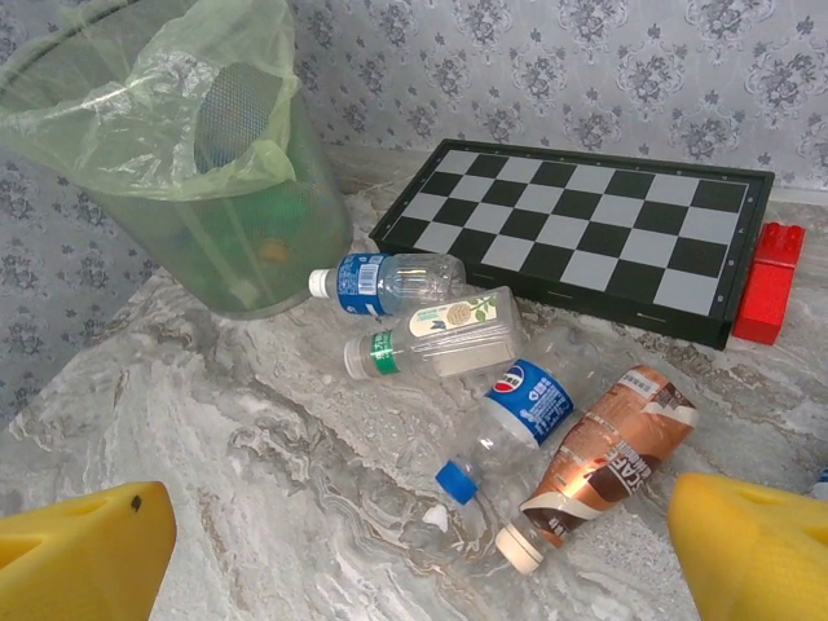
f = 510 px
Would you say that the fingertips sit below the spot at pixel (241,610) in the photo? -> no
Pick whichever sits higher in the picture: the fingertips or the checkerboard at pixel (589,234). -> the checkerboard at pixel (589,234)
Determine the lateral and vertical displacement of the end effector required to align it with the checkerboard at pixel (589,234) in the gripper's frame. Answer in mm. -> 164 millimetres right, then 66 millimetres down
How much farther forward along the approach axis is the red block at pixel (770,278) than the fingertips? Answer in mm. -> 310 millimetres
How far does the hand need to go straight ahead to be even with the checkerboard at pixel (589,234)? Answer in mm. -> 392 millimetres
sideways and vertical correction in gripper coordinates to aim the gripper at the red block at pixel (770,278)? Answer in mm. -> 289 millimetres right, then 78 millimetres down
